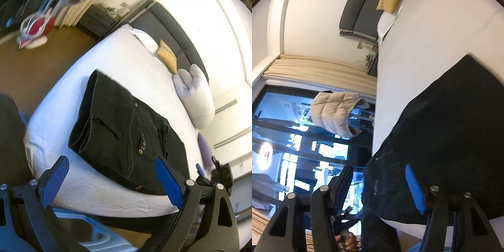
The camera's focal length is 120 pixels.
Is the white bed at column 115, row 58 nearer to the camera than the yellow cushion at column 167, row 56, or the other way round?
The white bed.
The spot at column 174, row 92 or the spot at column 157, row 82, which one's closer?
The spot at column 157, row 82.
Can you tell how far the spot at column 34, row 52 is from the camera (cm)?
77.8 centimeters.
